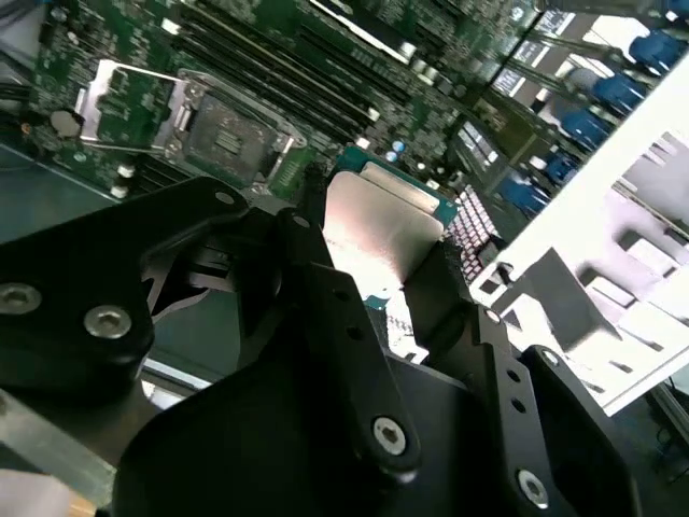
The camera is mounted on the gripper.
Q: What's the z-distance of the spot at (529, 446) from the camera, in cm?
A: 7.3 cm
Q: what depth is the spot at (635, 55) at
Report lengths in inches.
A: 7.5 in
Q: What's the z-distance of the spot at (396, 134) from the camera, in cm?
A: 32.5 cm
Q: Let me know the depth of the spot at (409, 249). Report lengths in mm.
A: 149 mm
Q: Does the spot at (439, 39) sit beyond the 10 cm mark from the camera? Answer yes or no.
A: Yes
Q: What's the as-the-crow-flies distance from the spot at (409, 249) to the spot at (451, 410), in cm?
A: 7.5 cm
